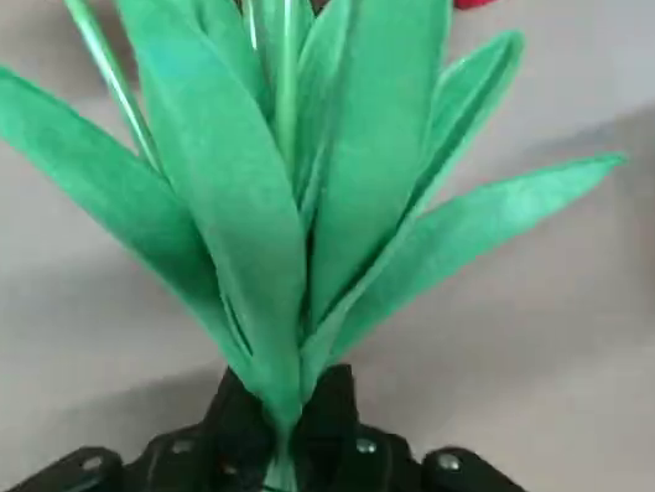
Prompt: Please tell me the depth of point column 625, row 421 as seen from the camera. In cm, please.
Response: 23.0 cm.

Prompt: How far is point column 524, row 29 away from point column 380, row 372? In cm, please.
Response: 16.7 cm.

Prompt: Find the depth of point column 524, row 29. In cm, please.
Response: 21.4 cm.

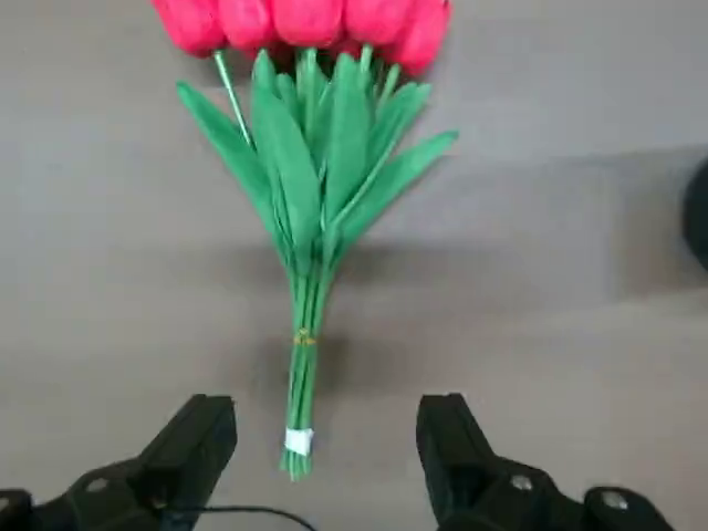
Prompt: Please tell me the depth of point column 637, row 355 as seen from the camera. In cm, please.
Response: 30.6 cm.

Prompt: How far is point column 498, row 362 away from the tulip @ column 321, row 166? In cm, please.
Response: 19.0 cm.

Prompt: Find the depth of point column 72, row 117. In cm, please.
Response: 29.3 cm.

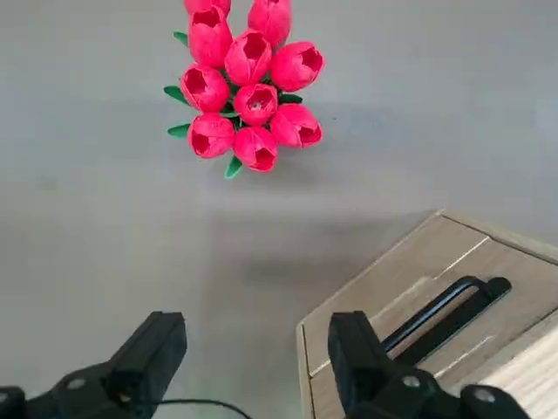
Prompt: Please tell me the depth of the tulip @ column 248, row 97 as seen from the camera. In cm, please.
Response: 23.9 cm.

Prompt: How far is the tulip @ column 248, row 97 away from point column 443, row 206? In cm, please.
Response: 46.6 cm.

Prompt: Find the depth of point column 360, row 30. In cm, please.
Response: 53.7 cm.

